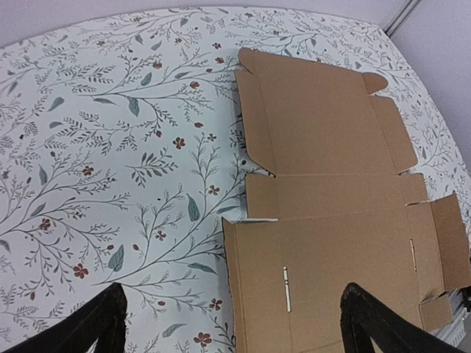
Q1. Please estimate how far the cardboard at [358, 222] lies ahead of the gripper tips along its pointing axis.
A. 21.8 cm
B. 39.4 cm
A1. A

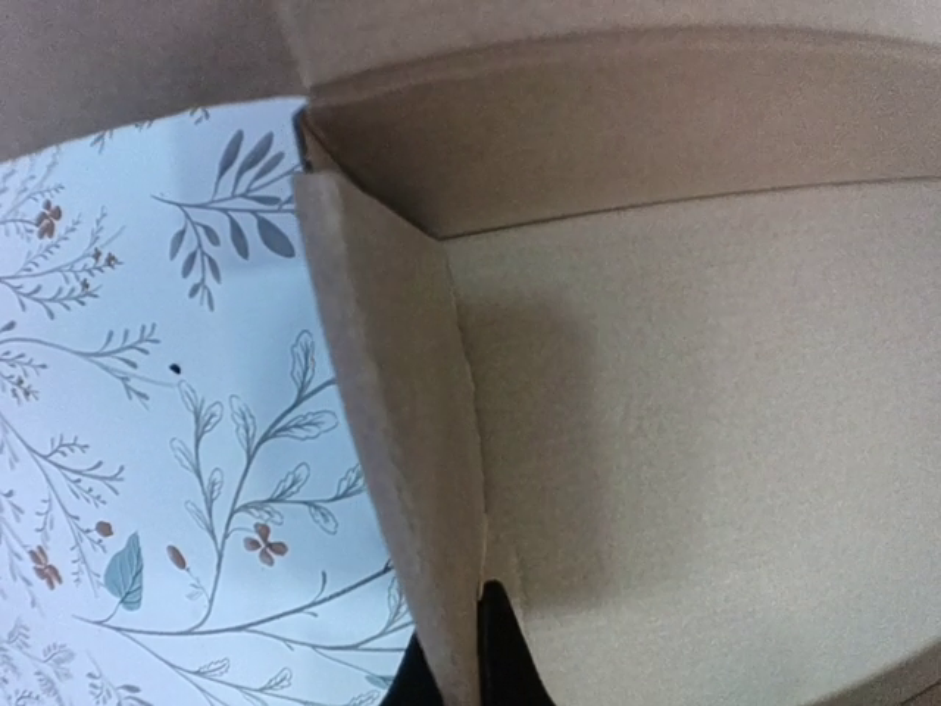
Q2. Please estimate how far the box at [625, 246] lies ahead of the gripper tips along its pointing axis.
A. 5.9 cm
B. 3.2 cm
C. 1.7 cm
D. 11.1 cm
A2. B

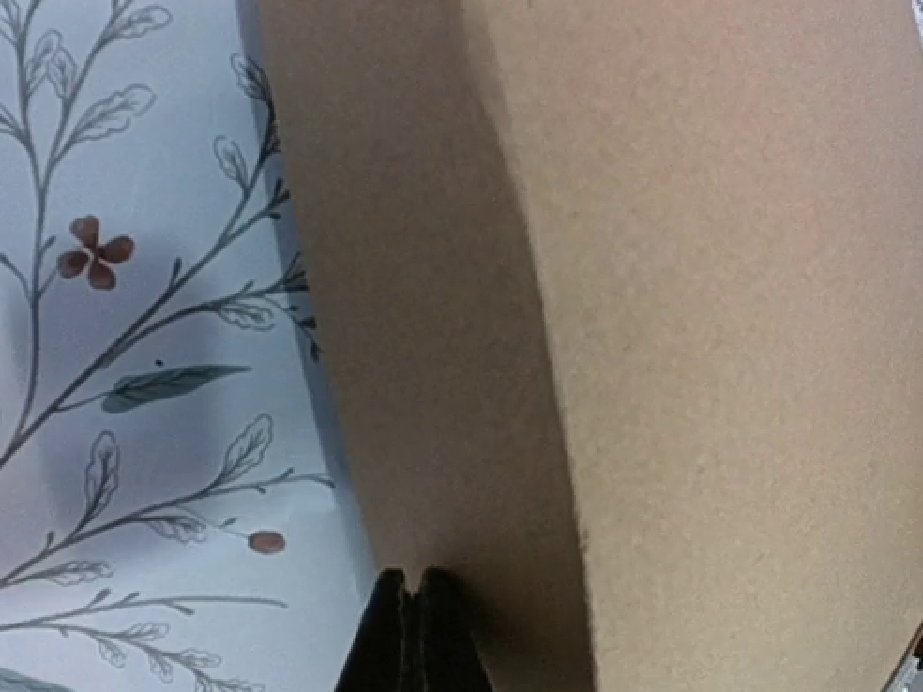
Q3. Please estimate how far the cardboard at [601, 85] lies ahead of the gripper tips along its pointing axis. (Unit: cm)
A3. 1.5 cm

